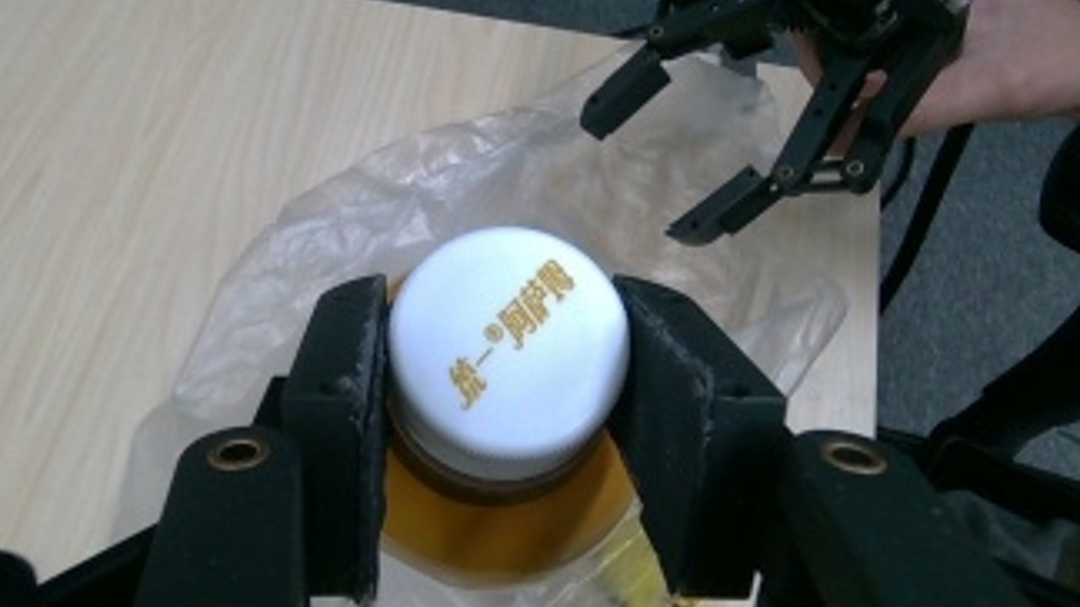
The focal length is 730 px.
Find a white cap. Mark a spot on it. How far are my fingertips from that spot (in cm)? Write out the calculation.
Where the fingertips would meet: pixel (498, 338), depth ≈ 11.4 cm
White cap: pixel (508, 325), depth ≈ 9.1 cm
Forward = object depth − fingertip depth = 9.1 − 11.4 = -2.3 cm
Right of the fingertips ≈ -0.1 cm
Down from the fingertips ≈ -0.3 cm
Straight-line distance = √(forward² + right² + down²) = √((-2.3)² + (-0.1)² + (-0.3)²) = 2.3 cm
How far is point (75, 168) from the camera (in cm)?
43.6
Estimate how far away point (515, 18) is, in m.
1.30
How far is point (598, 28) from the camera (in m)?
1.28
